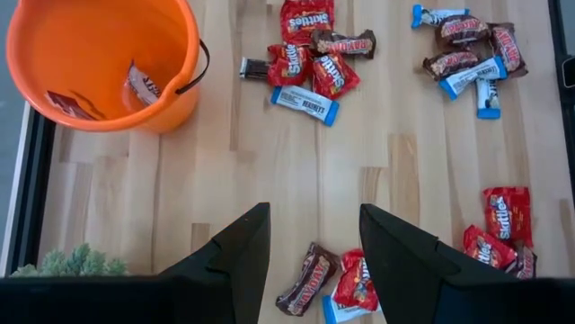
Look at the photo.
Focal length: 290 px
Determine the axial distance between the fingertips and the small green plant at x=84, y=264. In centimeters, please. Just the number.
13.9

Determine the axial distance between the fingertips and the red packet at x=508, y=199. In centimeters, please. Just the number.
26.4

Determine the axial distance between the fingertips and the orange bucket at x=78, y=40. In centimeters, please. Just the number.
24.3

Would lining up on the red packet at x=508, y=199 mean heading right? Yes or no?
yes

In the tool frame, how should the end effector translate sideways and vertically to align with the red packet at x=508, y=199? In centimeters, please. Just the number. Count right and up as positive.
(29.2, -12.6)

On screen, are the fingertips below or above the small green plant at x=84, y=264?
above

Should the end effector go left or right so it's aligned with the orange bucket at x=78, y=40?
left

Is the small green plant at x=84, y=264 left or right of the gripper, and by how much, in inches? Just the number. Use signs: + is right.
-8.5

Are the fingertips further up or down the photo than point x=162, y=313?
up

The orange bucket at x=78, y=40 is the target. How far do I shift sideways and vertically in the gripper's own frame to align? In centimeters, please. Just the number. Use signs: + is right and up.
(-24.1, 7.6)

